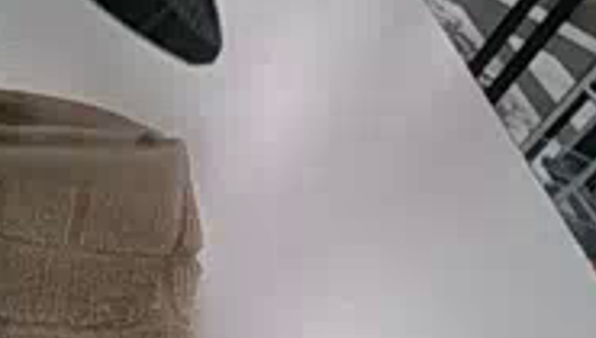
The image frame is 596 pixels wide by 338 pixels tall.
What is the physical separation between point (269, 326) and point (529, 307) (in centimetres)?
20.4

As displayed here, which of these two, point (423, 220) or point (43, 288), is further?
point (423, 220)

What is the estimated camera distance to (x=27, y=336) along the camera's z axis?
0.217 meters

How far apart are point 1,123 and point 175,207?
0.072m

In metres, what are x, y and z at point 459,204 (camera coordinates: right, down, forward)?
(0.109, 0.024, 0.490)

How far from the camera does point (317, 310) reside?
32.6cm

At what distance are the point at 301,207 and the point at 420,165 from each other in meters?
0.151

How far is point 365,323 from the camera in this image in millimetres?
336

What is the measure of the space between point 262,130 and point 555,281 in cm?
22.3

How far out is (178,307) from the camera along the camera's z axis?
245 mm

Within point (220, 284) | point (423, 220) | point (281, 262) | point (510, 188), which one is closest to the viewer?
point (220, 284)

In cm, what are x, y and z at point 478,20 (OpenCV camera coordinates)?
(123.1, -102.2, 490.7)

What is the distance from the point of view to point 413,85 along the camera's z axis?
2.049ft

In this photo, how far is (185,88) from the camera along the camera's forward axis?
0.413 m

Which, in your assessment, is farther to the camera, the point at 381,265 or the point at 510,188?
the point at 510,188

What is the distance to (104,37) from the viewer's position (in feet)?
1.336

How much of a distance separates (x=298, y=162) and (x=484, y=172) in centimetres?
20.2

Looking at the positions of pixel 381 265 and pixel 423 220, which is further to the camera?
pixel 423 220

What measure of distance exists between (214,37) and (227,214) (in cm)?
11.3

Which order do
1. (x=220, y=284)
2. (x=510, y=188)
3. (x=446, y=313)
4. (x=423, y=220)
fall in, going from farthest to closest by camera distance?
(x=510, y=188), (x=423, y=220), (x=446, y=313), (x=220, y=284)

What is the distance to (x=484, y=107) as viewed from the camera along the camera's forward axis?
680 mm

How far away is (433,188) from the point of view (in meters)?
0.490

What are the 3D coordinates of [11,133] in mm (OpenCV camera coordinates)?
(-106, -13, 252)
